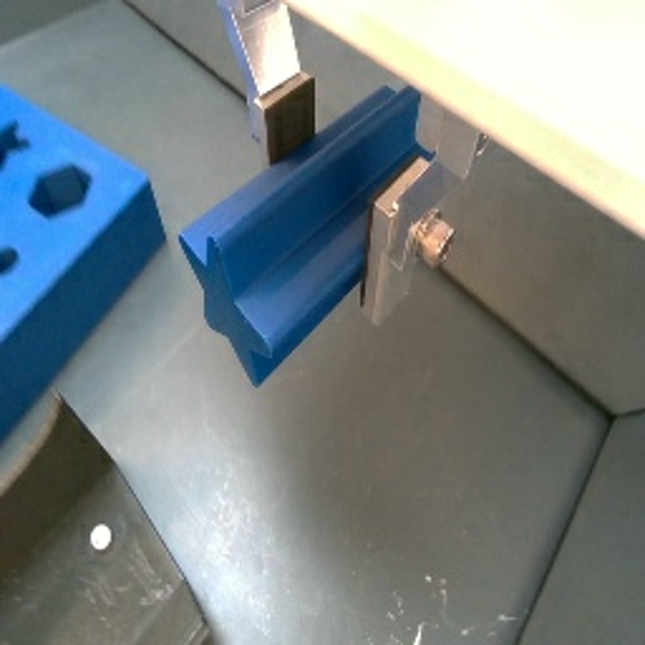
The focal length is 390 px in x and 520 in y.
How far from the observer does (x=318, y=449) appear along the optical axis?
25.8 centimetres

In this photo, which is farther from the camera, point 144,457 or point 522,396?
point 522,396

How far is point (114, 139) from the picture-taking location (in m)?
0.382

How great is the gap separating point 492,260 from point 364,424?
138mm

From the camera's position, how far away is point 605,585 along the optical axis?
0.205m

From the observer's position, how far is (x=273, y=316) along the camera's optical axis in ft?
0.349

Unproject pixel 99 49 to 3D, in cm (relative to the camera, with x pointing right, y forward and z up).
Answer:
(-24.9, 44.9, 23.7)

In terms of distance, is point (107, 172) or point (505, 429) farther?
point (107, 172)

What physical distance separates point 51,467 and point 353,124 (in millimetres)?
194

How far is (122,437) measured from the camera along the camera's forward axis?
0.836 feet

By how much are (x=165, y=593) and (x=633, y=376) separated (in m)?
0.309

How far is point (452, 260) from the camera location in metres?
0.315

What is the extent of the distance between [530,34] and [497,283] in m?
0.261

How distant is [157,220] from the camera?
312 millimetres

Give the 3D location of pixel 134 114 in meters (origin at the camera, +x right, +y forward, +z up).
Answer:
(-0.185, 0.400, 0.160)

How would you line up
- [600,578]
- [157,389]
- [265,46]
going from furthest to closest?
[157,389], [600,578], [265,46]

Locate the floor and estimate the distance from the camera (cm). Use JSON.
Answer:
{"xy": [427, 505], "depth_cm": 24.5}

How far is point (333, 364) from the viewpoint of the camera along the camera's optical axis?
0.936 feet
